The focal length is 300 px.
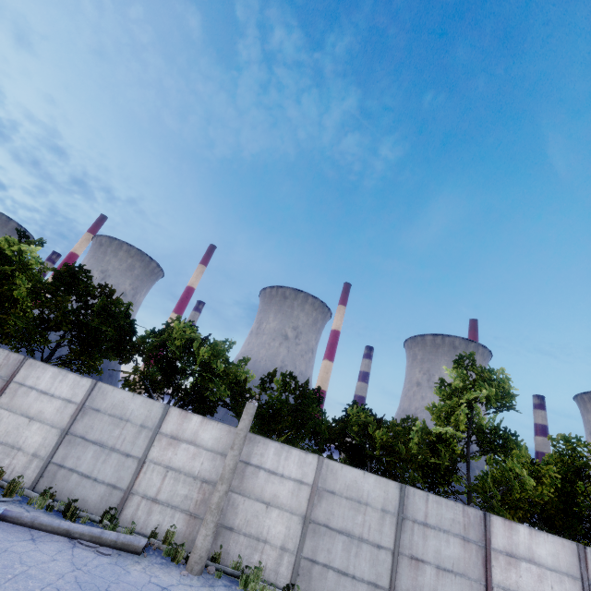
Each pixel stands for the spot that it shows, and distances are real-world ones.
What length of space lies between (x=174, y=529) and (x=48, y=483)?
4.55 m

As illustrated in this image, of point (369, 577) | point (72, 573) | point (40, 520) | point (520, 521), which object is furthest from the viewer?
point (520, 521)

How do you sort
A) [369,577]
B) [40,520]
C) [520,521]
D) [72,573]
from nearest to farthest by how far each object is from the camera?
[72,573] → [40,520] → [369,577] → [520,521]

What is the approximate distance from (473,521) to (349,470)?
432 centimetres

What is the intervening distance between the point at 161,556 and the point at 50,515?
347 cm

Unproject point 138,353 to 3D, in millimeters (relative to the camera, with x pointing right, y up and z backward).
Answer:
(-9104, -3357, -17188)

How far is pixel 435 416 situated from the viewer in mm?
13227

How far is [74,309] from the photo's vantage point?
19703mm

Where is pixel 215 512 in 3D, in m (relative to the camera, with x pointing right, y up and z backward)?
(-2.34, -6.36, -8.64)

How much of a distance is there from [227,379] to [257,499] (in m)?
9.40

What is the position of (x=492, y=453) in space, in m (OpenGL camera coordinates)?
(8.09, -6.50, -12.13)

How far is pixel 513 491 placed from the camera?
11.0 m

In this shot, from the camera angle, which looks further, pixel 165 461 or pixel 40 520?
pixel 165 461

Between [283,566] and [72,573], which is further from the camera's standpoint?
[283,566]

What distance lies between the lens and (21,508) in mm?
8492

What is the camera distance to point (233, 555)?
911cm

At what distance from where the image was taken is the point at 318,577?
8.95 m

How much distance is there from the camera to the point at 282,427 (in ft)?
42.1

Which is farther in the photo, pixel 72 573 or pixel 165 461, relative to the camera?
pixel 165 461

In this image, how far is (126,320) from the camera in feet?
56.2

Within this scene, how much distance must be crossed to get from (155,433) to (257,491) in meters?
4.10

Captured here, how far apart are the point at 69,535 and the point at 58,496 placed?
2.73 m

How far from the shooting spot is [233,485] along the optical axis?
993 cm
